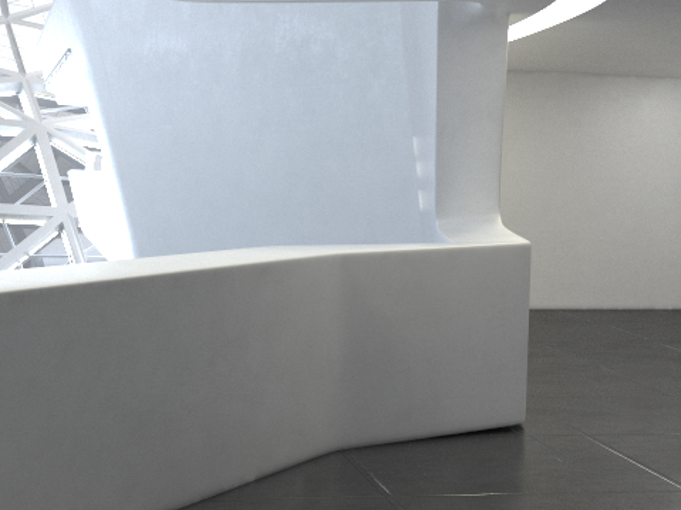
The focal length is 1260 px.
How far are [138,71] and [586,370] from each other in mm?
9848

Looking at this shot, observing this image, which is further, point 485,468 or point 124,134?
point 124,134

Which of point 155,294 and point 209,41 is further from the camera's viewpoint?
point 209,41

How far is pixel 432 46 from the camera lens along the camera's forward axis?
12.9 metres

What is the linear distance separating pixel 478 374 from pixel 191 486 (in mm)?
3549

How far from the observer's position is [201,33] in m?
19.8

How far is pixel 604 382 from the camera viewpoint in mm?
14481

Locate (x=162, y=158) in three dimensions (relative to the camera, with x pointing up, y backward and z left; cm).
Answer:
(161, -2082, 296)

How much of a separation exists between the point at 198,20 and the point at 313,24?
9.76ft

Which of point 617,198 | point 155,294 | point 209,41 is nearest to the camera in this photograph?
point 155,294

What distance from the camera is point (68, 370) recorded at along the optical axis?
25.3 ft

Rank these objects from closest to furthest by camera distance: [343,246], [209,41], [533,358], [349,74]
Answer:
[343,246]
[533,358]
[349,74]
[209,41]

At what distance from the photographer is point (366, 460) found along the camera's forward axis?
10.4m

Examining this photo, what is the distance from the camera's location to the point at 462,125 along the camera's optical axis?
1323 centimetres

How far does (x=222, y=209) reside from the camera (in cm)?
1954

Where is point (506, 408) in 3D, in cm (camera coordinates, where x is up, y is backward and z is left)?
(-140, -1182, -151)

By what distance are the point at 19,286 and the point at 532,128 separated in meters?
14.5

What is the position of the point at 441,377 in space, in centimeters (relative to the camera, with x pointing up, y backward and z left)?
(-108, -1134, -88)

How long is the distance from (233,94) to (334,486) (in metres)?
10.6

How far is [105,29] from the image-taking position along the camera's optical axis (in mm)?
22139

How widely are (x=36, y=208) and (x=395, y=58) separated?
113 ft

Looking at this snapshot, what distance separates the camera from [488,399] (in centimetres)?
1169

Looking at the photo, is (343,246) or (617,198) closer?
(343,246)
